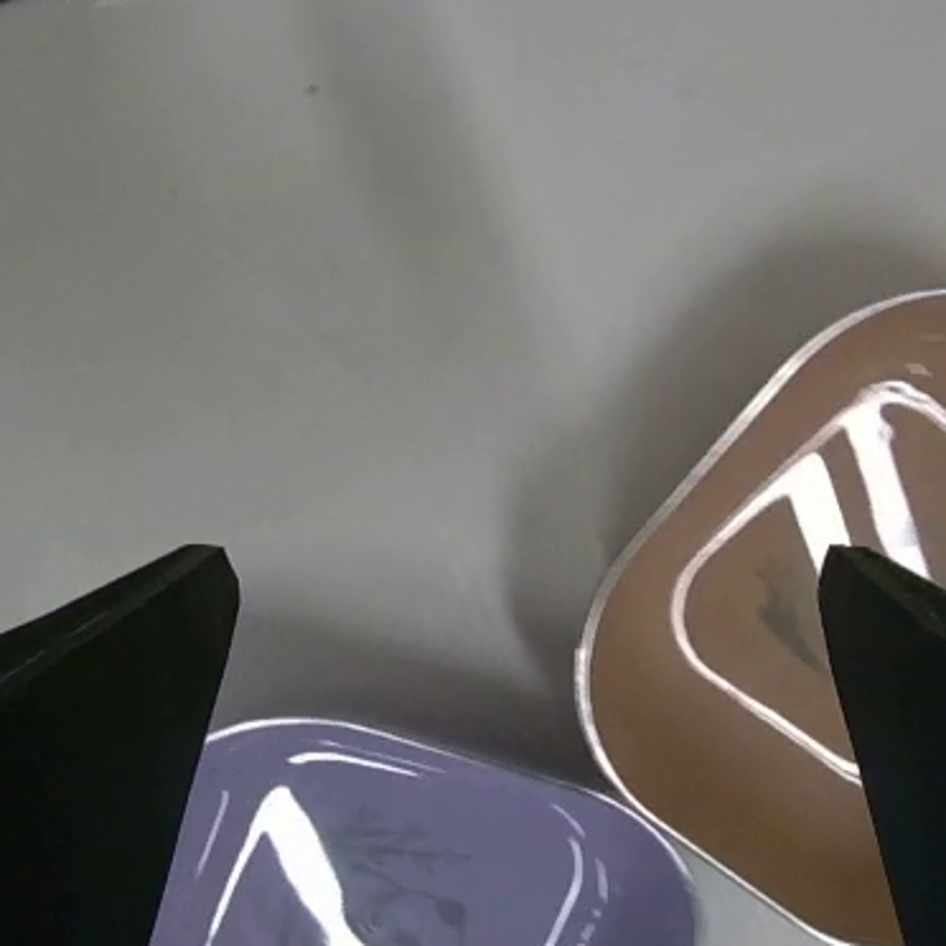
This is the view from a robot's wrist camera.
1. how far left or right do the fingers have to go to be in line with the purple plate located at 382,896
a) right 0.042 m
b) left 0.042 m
b
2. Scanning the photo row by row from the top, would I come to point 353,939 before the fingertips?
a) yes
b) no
b
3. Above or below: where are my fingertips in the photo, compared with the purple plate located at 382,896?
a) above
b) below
a
